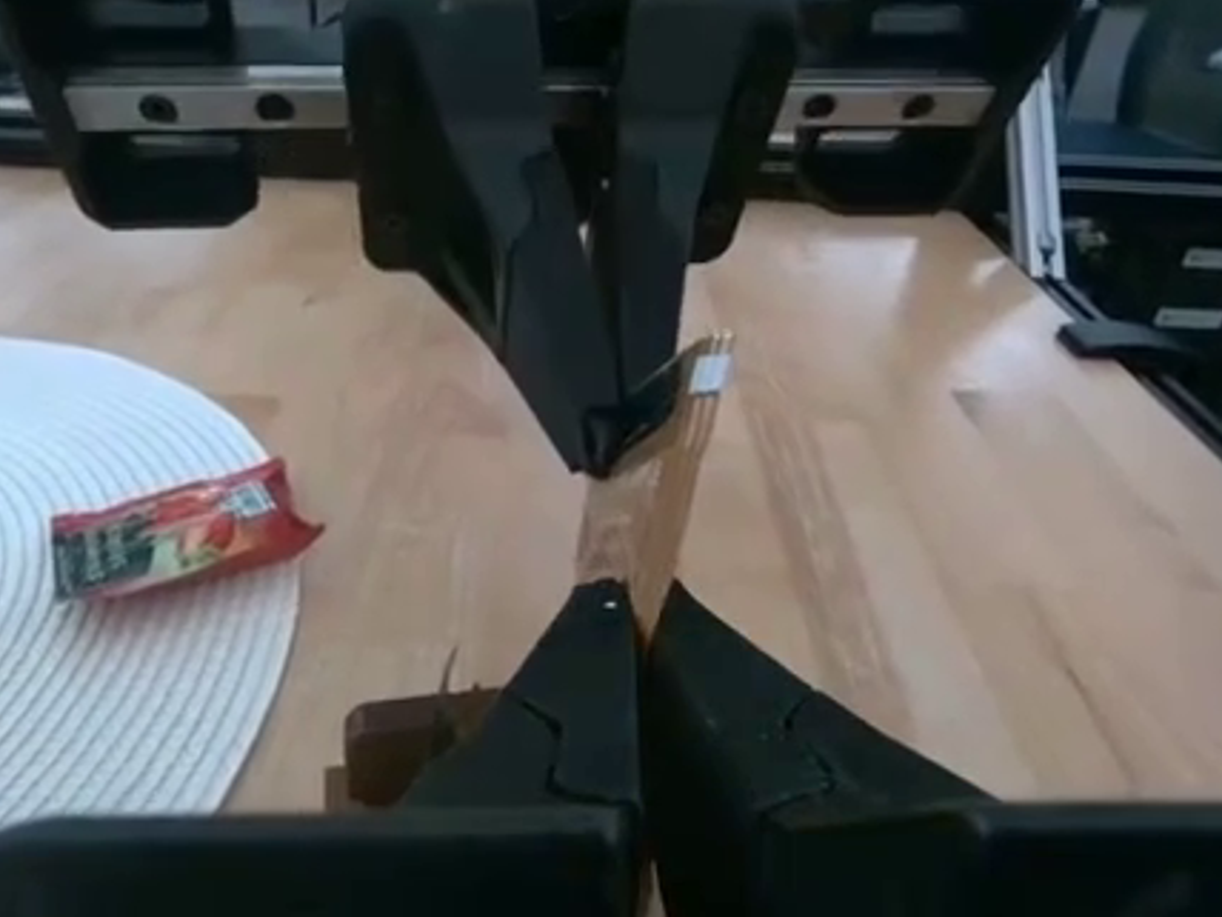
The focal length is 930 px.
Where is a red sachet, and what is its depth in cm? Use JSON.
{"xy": [209, 529], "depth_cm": 27.5}
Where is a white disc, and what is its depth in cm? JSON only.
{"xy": [61, 707], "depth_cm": 23.2}
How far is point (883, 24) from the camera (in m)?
0.175
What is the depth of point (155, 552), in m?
0.268
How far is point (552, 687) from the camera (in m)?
0.076
